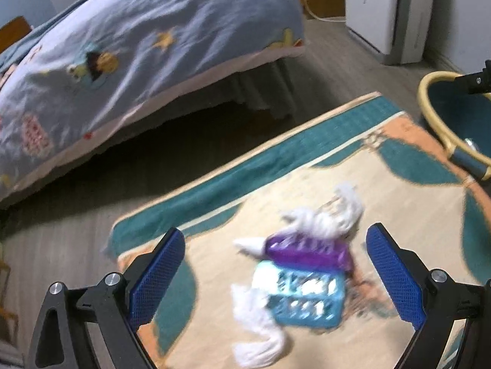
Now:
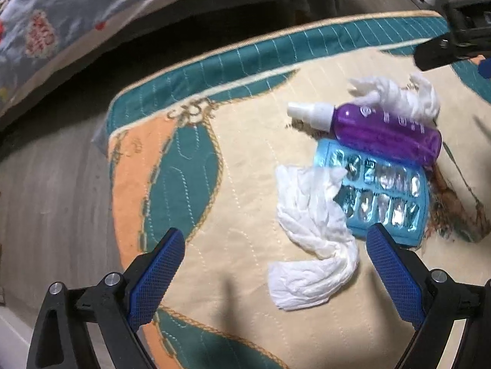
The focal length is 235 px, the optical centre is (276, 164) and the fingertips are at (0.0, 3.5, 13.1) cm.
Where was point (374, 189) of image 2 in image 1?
[297, 295]
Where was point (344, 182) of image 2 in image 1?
[274, 293]
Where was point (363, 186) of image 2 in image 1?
[289, 294]
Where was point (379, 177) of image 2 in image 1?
[301, 286]
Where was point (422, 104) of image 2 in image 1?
[336, 223]
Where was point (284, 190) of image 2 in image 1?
[236, 300]
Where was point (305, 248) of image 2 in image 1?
[253, 334]
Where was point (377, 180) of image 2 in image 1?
[299, 289]
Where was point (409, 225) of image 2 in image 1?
[326, 314]
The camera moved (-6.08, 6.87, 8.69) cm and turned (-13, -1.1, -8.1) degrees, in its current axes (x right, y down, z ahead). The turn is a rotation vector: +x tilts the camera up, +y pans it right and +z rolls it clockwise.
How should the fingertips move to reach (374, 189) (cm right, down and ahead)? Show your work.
Match in image 1: (297, 295)
Lens distortion: too large to triangulate
Depth ≈ 16.0 cm
Right of the camera ≈ 7.1 cm
Down from the camera ≈ 1.8 cm
From the fingertips = (right, down, depth) - fingertips = (7.1, 1.8, 16.0) - (0.0, 3.5, 13.1) = (7.1, -1.7, 2.9) cm
Between the fingers? no
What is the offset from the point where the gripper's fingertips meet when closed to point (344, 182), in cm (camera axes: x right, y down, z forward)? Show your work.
Match in image 1: (274, 293)
Lens distortion: large, but it mostly cancels out here
Corrected for the turn = (274, 293) rotated by (13, 1.1, 8.1) degrees = (266, 229)
Parallax in x = 266 - 344 = -78 px
Pixels from centre = 266 - 276 = -10 px
Depth = (focal length · move right - pixels from centre · move ahead) / parallax = (235 · (-6.08) - (-10) · 8.69) / (-78) = (-1428.8 - (-86.9)) / (-78) = -1341.9 / (-78) = 17.2 cm
Right of the camera = (x - centre x) · depth / focal length = (344 - 276) · 17.2 / 235 = 5.0 cm
Down from the camera = (y - centre y) · depth / focal length = (182 - 164) · 17.2 / 235 = 1.3 cm
From the fingertips = (right, down, depth) - fingertips = (5.0, 1.3, 17.2) - (0.0, 3.5, 13.1) = (5.0, -2.2, 4.1) cm
Between the fingers? no
